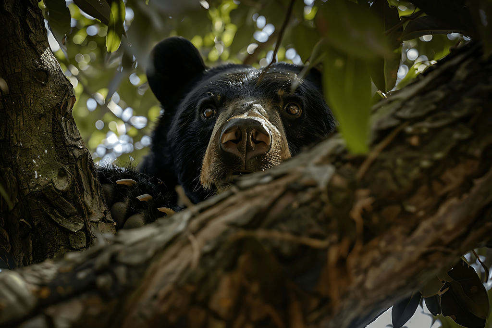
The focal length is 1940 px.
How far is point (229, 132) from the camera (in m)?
2.241
